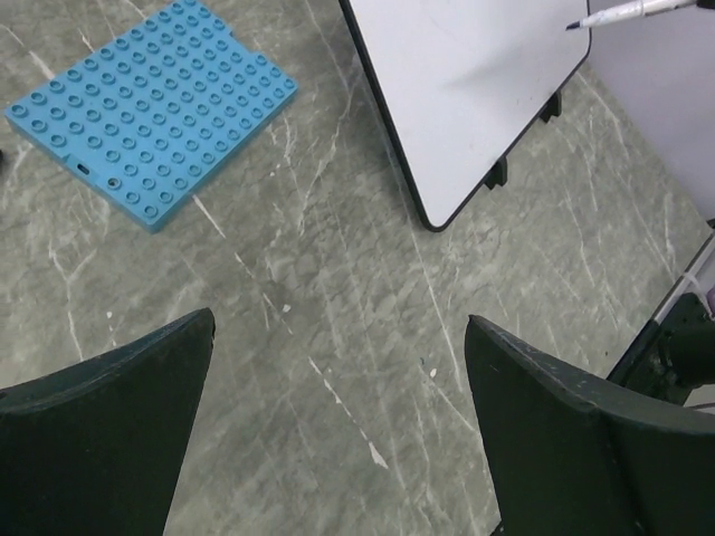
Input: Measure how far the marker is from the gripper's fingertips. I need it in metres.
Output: 0.225 m
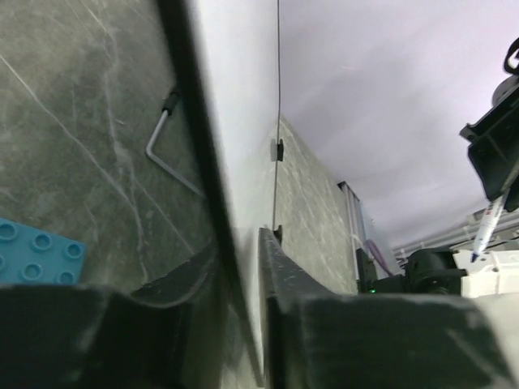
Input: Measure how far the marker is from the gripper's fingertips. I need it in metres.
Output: 0.212 m
